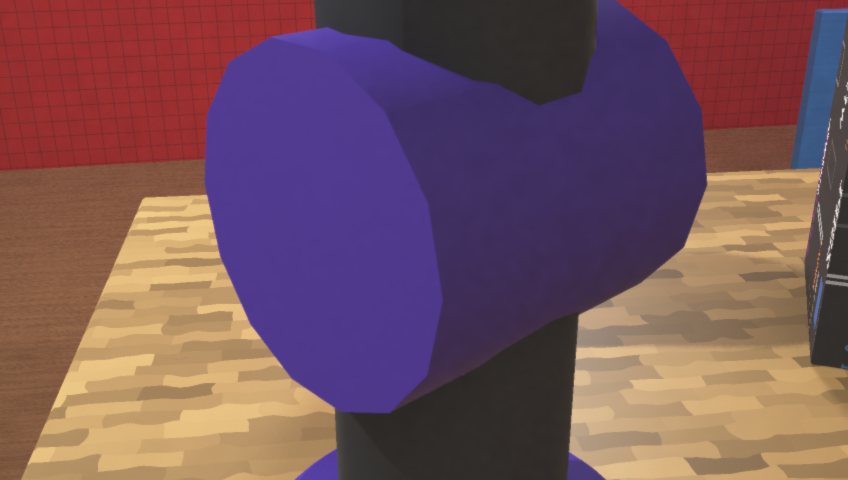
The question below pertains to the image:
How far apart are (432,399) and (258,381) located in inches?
7.11

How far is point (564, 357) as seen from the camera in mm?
194

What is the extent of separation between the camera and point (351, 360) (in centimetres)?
17.2

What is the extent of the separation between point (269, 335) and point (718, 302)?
27.0 cm

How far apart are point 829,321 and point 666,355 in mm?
61

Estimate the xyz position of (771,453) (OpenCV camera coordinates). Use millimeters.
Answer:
(115, 70, 311)

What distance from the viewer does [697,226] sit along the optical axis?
48.8 centimetres

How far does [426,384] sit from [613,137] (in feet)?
0.185

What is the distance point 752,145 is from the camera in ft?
11.629

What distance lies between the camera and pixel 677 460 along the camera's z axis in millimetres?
307

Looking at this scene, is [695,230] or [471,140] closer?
[471,140]

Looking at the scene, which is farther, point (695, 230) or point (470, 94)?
point (695, 230)

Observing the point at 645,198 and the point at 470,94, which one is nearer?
the point at 470,94

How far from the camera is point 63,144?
3305 millimetres

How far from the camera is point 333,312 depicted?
0.172 meters

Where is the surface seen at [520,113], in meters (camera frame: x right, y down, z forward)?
(0.017, -0.022, 0.161)

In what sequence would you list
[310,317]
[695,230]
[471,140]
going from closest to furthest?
[471,140]
[310,317]
[695,230]

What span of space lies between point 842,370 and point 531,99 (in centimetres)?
25.1

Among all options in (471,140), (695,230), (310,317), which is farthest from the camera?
(695,230)

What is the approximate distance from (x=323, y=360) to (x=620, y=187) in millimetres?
65

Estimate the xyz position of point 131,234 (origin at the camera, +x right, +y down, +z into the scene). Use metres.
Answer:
(-0.149, -0.003, 0.481)

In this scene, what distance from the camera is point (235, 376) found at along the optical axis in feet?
1.166

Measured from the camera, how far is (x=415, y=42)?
0.158m
